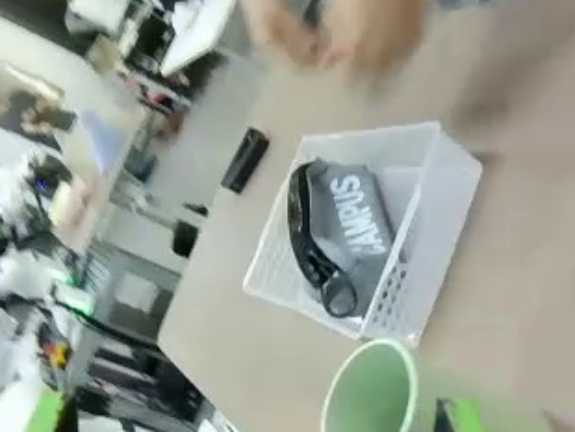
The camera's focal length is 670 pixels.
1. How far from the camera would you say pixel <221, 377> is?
~0.96 meters.
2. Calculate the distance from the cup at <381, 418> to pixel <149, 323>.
~2.59 meters.
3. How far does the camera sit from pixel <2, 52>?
~5.48 meters.
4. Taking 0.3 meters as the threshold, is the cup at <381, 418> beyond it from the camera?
Yes.
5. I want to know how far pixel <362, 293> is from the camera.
~0.65 meters.
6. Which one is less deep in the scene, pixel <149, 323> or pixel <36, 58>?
Pixel <149, 323>.
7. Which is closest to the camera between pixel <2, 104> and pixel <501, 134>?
Pixel <501, 134>.
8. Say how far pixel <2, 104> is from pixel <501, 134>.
~5.60 meters.
